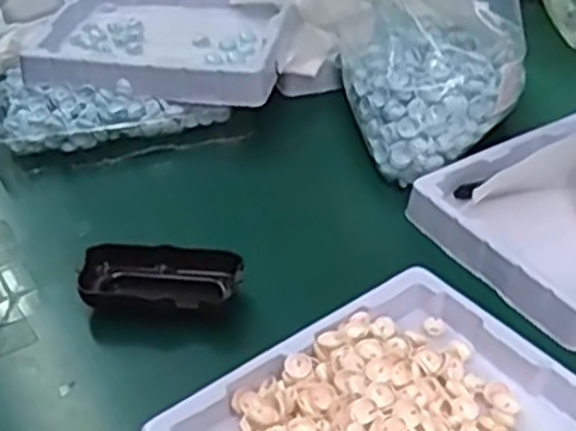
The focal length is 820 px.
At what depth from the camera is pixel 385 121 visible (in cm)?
65.6

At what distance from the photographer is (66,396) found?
489mm

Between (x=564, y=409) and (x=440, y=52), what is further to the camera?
(x=440, y=52)

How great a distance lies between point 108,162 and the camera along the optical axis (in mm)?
690

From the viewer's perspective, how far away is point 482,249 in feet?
1.887

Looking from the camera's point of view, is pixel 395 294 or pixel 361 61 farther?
pixel 361 61

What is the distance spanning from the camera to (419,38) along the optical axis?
70.0 centimetres

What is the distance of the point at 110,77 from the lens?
0.699 metres

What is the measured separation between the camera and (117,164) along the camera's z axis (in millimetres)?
690

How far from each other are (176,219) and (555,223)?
291mm

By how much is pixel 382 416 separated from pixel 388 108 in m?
0.294

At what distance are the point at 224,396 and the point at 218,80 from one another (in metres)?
0.326

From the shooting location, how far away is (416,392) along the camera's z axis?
0.450 m

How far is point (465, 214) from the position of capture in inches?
23.41

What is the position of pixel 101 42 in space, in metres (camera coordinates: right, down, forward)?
(-0.170, -0.157, 0.754)

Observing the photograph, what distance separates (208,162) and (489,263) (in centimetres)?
25.5

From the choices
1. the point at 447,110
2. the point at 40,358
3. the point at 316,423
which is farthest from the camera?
the point at 447,110

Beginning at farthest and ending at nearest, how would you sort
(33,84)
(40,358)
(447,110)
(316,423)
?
(33,84) > (447,110) > (40,358) > (316,423)

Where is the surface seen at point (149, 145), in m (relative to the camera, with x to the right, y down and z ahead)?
(-0.118, -0.060, 0.698)

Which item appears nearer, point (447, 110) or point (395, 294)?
point (395, 294)

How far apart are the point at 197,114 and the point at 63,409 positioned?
0.307 m

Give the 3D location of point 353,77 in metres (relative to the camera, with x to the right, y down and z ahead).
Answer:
(0.052, -0.112, 0.694)

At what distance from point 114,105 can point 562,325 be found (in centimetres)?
39.1
